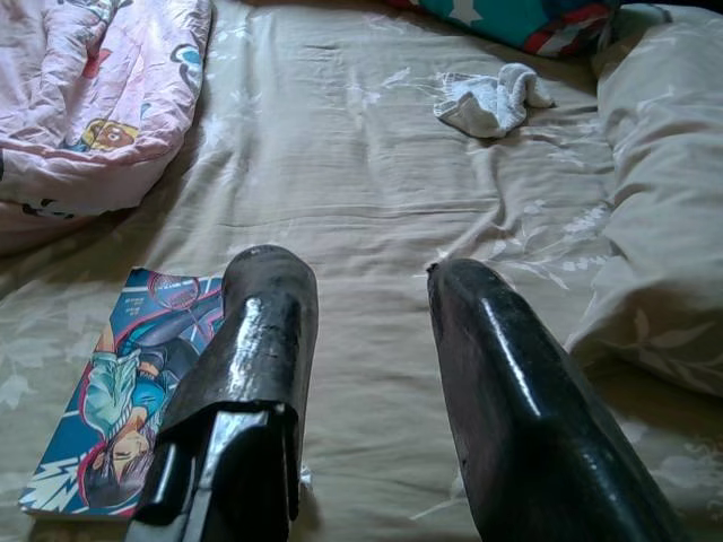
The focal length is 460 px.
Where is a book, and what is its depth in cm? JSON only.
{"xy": [88, 477], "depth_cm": 31.1}
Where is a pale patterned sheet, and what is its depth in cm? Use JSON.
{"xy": [318, 153], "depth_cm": 59.5}
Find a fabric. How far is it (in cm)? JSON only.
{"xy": [482, 106], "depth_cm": 63.3}
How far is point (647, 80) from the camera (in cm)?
60.0
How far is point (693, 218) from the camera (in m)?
0.387
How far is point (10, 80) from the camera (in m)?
0.635
